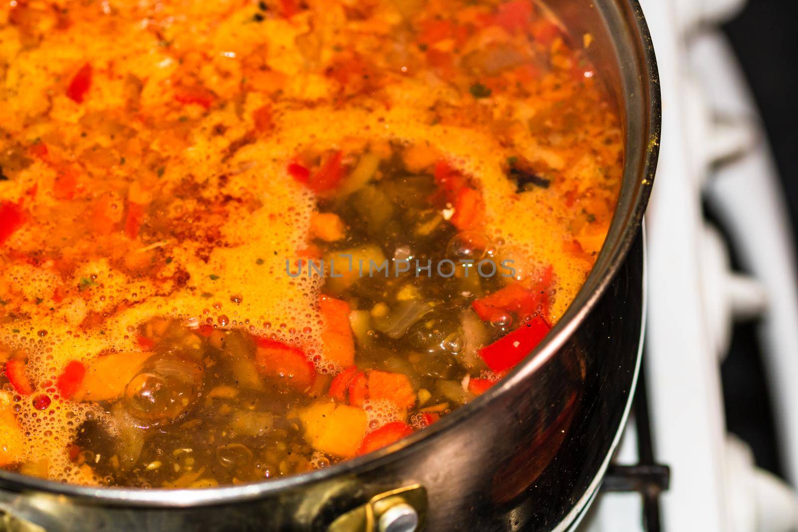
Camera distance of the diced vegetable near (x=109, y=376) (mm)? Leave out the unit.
334
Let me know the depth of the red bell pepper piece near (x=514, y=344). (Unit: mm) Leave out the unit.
333
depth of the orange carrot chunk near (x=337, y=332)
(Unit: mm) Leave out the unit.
340
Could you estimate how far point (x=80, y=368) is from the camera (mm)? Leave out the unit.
335
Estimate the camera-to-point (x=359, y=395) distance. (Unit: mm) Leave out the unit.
327
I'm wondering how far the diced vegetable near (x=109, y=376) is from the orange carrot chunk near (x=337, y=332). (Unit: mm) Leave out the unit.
62
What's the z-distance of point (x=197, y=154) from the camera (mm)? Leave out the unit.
376
